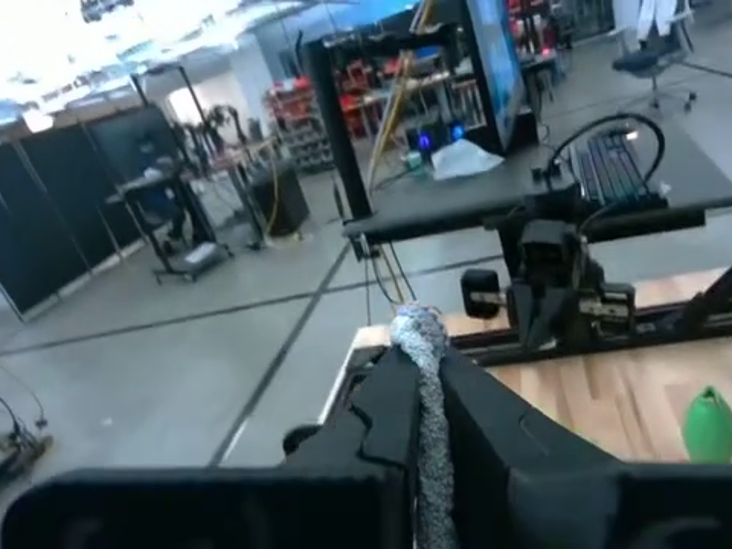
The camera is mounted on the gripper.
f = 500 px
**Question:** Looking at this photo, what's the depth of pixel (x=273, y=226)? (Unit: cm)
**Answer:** 473.6 centimeters, roughly.

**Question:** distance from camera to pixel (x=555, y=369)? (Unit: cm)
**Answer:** About 78.8 centimeters from the camera.

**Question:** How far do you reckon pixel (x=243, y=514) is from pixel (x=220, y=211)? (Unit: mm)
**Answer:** I'd say 5034 millimeters.

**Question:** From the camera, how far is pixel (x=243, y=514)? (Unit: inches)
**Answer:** Depth: 1.4 inches.

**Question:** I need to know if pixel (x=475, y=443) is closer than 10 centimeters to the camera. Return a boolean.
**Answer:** True

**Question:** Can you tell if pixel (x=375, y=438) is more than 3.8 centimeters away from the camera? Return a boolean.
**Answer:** True

